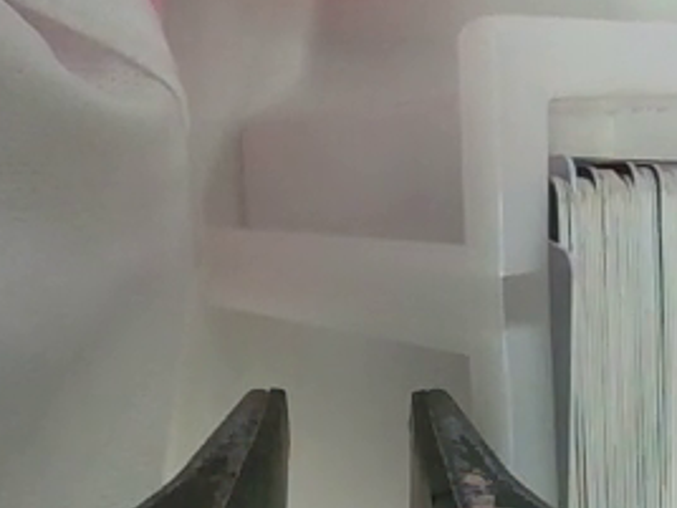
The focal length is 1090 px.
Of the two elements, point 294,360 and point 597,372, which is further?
point 294,360

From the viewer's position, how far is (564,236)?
0.444ft

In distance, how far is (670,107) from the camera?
15.1cm

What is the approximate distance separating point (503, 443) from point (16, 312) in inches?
2.42

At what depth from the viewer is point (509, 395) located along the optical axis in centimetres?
13.2

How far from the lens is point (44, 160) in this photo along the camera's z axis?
0.454ft

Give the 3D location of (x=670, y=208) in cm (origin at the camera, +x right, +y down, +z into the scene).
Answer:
(4.5, -0.6, 14.7)

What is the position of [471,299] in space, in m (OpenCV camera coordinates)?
(0.016, 0.006, 0.133)

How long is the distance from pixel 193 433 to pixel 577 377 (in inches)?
3.20

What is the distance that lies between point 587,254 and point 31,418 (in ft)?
0.24

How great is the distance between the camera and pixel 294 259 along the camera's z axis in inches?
6.52

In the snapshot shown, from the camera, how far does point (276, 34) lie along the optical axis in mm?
201

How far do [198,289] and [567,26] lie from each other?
0.278ft

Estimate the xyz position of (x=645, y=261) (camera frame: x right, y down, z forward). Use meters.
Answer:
(0.041, 0.001, 0.145)

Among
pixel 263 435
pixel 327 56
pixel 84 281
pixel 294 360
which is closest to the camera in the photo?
pixel 263 435

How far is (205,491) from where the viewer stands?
0.10 metres

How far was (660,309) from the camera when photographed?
14.7cm

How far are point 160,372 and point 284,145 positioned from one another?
0.05m

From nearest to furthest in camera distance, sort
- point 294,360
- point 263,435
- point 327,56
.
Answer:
1. point 263,435
2. point 294,360
3. point 327,56

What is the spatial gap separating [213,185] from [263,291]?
0.03 metres

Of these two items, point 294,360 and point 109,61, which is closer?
point 109,61

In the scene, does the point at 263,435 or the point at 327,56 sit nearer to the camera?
the point at 263,435

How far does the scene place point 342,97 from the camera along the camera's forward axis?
0.21 meters
